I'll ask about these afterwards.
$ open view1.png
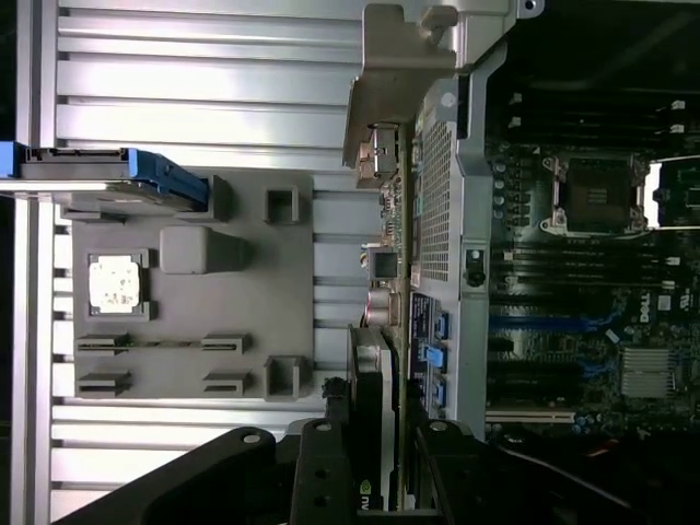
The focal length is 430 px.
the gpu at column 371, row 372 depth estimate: 130 mm
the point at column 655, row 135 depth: 380 mm
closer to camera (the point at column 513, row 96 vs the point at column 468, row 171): the point at column 468, row 171
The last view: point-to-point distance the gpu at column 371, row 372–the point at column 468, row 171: 148 mm
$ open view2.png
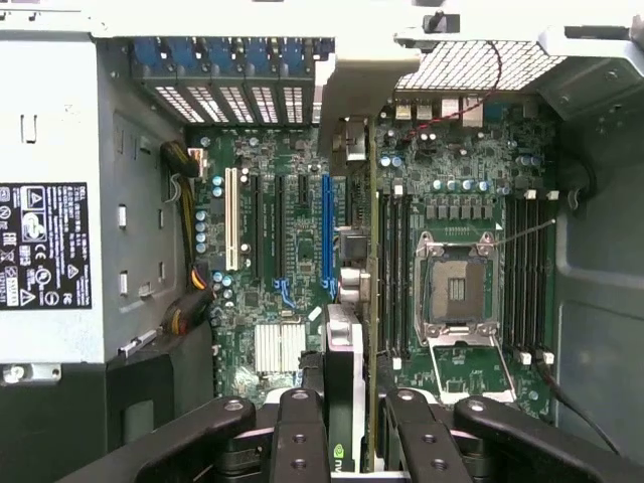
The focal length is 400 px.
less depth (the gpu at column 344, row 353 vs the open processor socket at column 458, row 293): the gpu
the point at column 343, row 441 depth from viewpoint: 123 mm
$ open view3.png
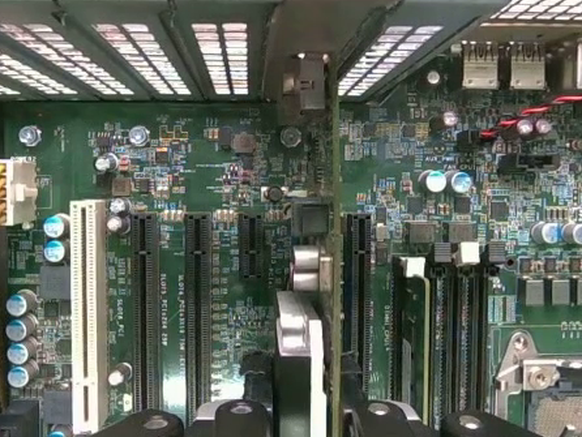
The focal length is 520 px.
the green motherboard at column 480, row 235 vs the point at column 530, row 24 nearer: the point at column 530, row 24
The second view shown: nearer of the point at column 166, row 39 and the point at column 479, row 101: the point at column 166, row 39
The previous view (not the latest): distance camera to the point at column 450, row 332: 349 mm
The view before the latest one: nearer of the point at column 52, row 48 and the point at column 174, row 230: the point at column 52, row 48
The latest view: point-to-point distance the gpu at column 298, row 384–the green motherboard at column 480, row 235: 116 mm
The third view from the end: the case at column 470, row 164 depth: 240 mm
